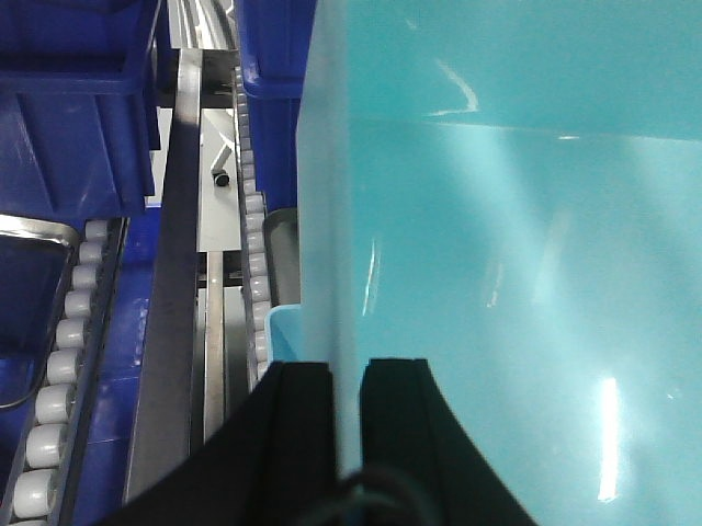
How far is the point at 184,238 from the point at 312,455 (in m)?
0.51

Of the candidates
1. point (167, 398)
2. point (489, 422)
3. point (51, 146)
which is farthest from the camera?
point (51, 146)

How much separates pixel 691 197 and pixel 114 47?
22.47 inches

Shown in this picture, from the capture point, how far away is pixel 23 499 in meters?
0.39

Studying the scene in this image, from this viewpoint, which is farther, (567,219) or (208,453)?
(567,219)

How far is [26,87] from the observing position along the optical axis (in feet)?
1.65

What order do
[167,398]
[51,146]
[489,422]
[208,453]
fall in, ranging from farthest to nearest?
[51,146] → [167,398] → [489,422] → [208,453]

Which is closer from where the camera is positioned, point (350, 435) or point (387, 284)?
point (350, 435)

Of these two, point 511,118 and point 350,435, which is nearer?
point 350,435

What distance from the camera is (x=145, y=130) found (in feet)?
1.91

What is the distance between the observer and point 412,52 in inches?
9.10

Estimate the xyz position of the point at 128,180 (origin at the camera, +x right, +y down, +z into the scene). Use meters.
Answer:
(-0.232, -0.065, 0.602)

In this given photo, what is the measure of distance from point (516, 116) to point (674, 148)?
0.08 m

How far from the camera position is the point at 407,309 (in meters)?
0.23

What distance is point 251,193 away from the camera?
0.68 metres

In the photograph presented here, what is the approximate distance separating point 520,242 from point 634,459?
0.10 meters

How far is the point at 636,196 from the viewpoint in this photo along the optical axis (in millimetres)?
240

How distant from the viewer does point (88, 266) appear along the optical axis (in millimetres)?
584

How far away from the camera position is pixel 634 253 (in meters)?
0.23

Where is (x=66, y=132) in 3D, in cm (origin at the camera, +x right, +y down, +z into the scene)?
(-27.2, -10.7, 54.5)

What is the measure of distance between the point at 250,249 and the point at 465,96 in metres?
0.41

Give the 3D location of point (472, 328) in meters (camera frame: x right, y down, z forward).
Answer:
(0.056, 0.037, 0.225)

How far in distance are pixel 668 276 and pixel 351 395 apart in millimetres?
187
